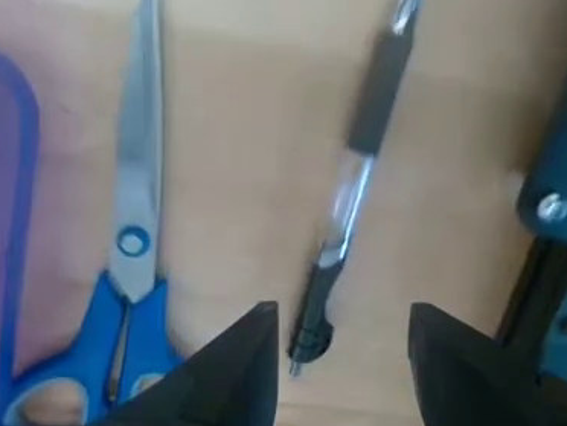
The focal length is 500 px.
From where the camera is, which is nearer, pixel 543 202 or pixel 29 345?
pixel 543 202

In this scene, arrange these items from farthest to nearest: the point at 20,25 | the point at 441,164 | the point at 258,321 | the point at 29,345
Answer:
the point at 29,345
the point at 441,164
the point at 20,25
the point at 258,321

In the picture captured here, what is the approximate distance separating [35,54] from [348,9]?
0.303 ft

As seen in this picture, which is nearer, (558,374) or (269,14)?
(269,14)

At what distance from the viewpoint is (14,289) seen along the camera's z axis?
0.175m

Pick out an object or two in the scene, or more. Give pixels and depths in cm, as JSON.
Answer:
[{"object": "pen", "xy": [349, 191], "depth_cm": 16.7}, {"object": "scissors", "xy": [130, 274], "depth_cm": 17.4}]

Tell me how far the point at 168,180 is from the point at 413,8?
0.303 ft

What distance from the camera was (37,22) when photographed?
145 mm

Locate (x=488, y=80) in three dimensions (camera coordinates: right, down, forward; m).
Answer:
(0.065, -0.042, 0.155)

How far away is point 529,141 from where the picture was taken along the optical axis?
163 mm

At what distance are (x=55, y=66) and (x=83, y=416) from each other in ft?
0.442

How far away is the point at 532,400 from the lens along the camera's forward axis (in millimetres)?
59

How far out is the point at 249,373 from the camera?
67mm

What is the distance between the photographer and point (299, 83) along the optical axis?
0.503 feet

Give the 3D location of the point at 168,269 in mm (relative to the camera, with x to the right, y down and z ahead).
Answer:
(-41, 20, 175)

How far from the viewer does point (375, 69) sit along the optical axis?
15.1cm

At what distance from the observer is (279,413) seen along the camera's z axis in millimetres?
201

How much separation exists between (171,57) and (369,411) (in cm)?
15.7
